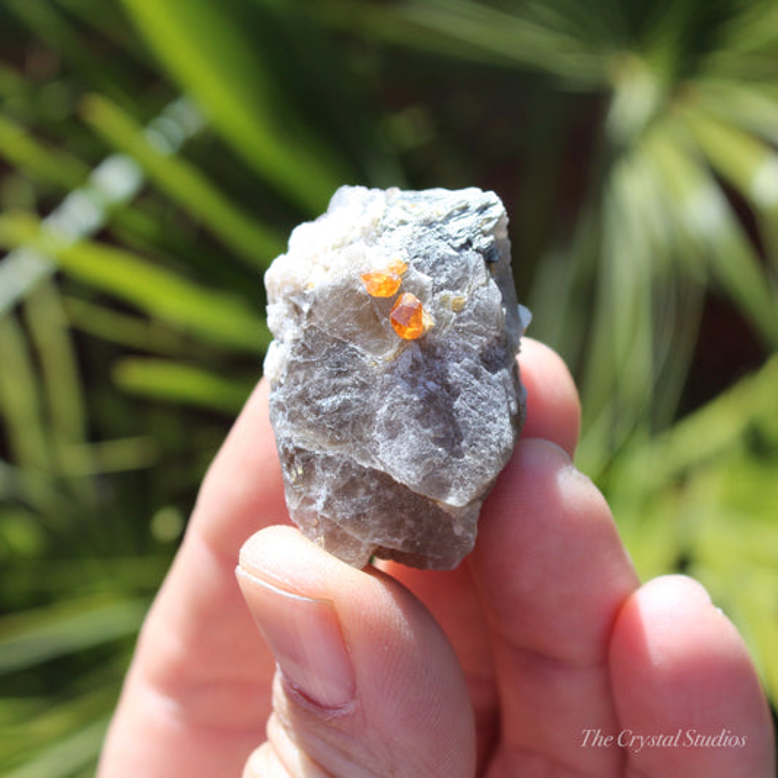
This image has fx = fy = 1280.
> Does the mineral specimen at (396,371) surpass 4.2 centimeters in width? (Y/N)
N
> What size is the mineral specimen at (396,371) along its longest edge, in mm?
About 36 millimeters
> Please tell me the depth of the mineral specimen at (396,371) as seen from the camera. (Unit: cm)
About 12.5 centimeters
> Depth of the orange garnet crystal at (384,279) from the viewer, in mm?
About 124 millimeters
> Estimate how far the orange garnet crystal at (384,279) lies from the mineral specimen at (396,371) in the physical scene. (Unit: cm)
About 0.9 centimeters
